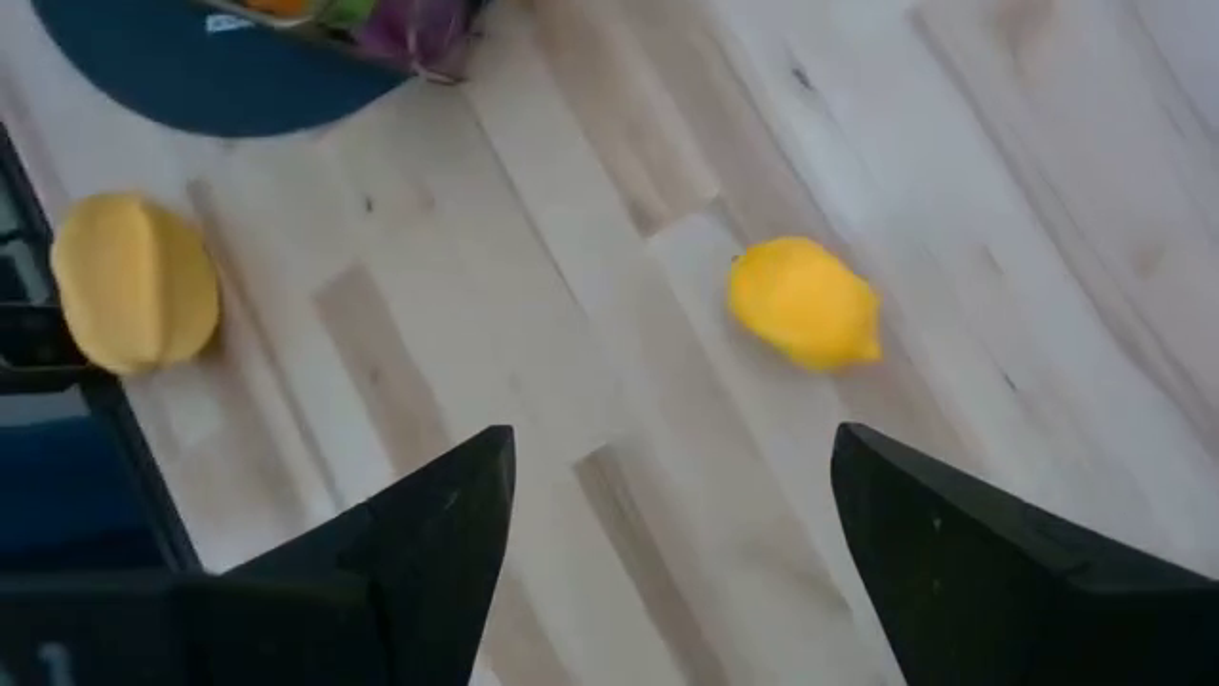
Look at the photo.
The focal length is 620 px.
length of the lemon at pixel column 802, row 302 = 7.0cm
true width of the lemon at pixel column 802, row 302 = 4.3cm
the lemon at pixel column 802, row 302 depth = 24.7cm
